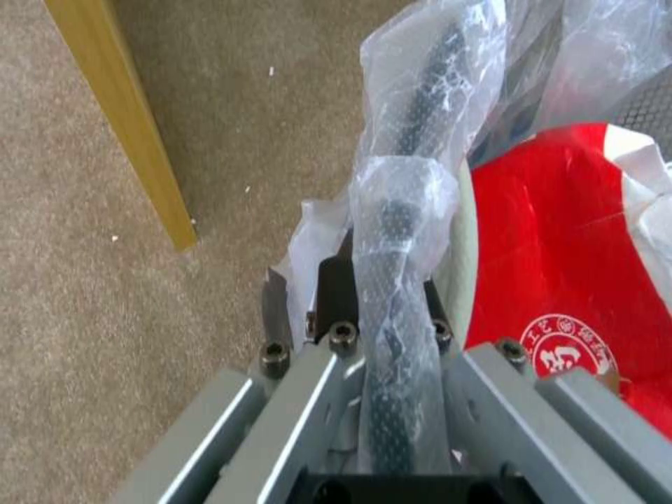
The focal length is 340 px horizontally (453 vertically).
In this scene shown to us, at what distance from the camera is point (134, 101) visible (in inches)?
9.05

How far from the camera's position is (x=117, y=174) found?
1.300 feet

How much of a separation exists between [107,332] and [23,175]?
17.8cm

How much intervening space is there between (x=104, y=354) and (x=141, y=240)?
9.6 cm

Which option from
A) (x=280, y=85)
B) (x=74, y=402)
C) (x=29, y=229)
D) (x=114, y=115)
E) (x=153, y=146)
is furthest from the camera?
(x=280, y=85)

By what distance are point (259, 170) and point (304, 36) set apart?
0.185m

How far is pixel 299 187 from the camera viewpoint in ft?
1.383

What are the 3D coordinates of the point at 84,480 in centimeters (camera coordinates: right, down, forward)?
(-22.5, 15.2, 30.5)

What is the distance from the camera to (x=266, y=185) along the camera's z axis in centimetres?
41.7

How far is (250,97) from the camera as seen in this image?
1.487 ft

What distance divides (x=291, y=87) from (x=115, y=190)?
23.6 cm

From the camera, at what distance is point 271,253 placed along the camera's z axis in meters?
0.391

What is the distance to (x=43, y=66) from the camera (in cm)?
42.7

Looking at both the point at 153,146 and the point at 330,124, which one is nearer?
the point at 153,146

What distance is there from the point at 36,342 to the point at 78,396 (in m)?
0.061

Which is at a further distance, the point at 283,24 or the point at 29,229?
the point at 283,24

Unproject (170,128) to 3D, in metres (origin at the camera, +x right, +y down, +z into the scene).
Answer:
(-0.205, -0.117, 0.423)

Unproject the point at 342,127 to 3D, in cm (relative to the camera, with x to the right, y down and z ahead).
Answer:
(0.9, -12.6, 45.6)

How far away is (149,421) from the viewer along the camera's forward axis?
32.6 centimetres

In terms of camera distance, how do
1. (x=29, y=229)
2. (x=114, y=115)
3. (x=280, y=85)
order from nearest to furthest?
(x=114, y=115) → (x=29, y=229) → (x=280, y=85)

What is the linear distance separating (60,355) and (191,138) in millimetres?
223

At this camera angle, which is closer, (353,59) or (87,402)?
(87,402)

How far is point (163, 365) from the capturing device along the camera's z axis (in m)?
0.341
